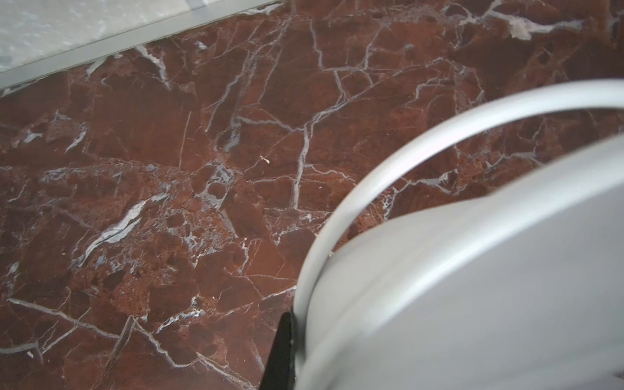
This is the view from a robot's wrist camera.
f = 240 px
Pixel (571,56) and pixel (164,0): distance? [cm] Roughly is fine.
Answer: 43 cm
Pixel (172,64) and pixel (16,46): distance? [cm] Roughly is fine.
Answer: 20 cm
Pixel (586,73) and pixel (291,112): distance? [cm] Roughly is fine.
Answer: 28 cm
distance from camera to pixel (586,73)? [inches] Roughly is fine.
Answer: 10 in
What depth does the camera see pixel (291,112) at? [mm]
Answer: 254 mm
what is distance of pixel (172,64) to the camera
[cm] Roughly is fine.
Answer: 26 cm
